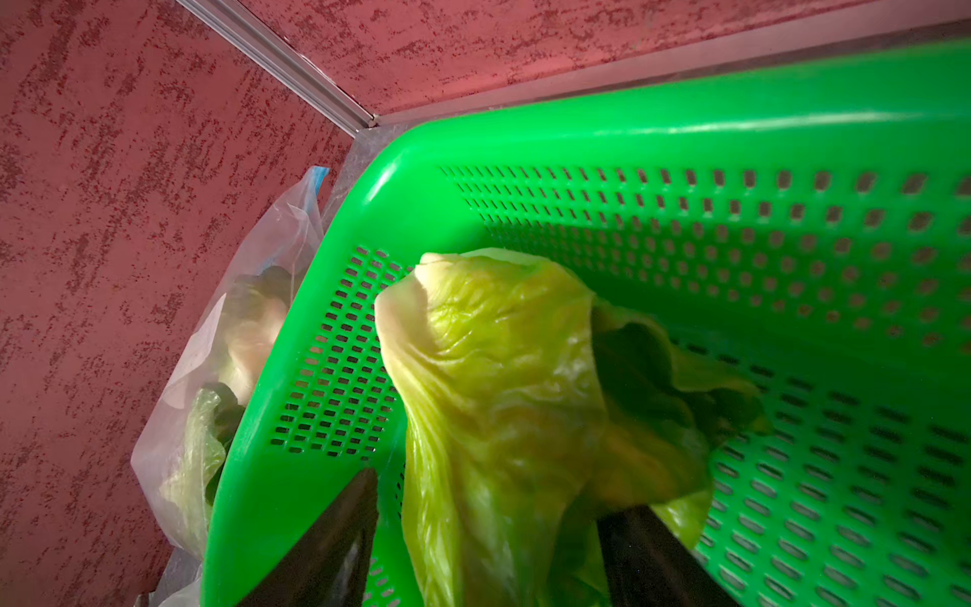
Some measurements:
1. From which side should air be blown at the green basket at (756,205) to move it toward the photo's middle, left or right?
Right
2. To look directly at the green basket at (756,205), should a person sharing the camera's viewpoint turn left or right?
Right
